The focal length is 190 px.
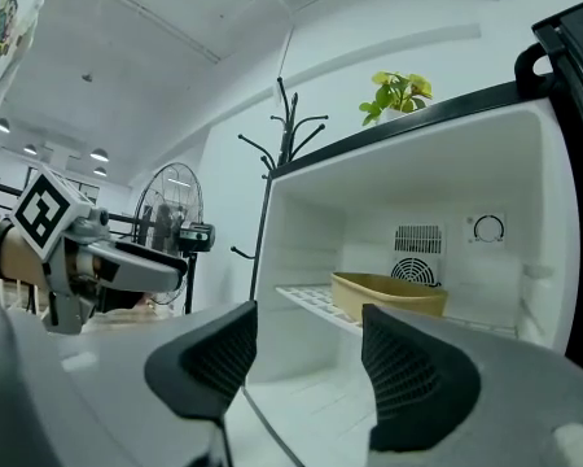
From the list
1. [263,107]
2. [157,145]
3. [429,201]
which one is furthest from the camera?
[157,145]

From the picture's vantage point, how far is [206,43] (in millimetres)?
1624

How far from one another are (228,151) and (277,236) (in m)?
1.331

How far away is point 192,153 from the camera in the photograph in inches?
85.69

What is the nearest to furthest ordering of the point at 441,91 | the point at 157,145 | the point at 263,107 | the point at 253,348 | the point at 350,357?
the point at 253,348
the point at 350,357
the point at 441,91
the point at 263,107
the point at 157,145

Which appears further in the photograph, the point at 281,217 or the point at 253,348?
the point at 281,217

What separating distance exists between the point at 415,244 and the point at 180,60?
10.627ft

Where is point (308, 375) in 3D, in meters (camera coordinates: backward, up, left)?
(-0.393, -0.319, -0.034)

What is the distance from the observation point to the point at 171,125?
2538 millimetres

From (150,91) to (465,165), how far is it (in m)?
3.848

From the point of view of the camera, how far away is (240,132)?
1371 mm

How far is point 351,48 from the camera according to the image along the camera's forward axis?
0.755m

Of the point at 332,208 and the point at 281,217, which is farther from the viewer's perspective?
the point at 332,208

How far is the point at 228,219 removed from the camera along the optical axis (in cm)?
126.7

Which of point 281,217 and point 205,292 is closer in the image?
point 281,217

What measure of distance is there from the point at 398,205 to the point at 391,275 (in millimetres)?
132

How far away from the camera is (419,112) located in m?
0.132

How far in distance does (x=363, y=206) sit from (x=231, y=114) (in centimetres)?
166.5

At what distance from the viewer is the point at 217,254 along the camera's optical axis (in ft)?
4.304

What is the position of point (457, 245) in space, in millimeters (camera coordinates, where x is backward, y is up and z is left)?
(-249, -26, -261)

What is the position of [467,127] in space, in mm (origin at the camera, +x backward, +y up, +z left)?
(-101, 77, -132)

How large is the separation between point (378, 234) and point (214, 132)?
6.141ft

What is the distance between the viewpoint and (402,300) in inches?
5.96
